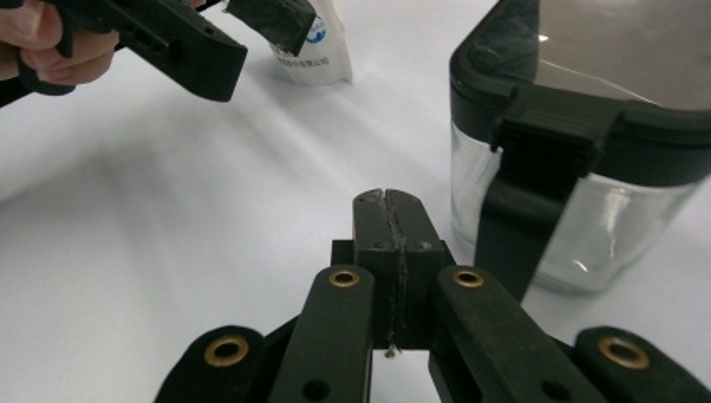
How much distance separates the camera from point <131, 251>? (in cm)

~20.6cm

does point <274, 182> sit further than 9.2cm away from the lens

Yes

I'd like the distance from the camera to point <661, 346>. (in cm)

~12.8cm

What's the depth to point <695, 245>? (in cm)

~14.7cm

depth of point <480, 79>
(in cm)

~10.3cm

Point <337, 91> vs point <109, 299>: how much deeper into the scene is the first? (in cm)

~7.8cm

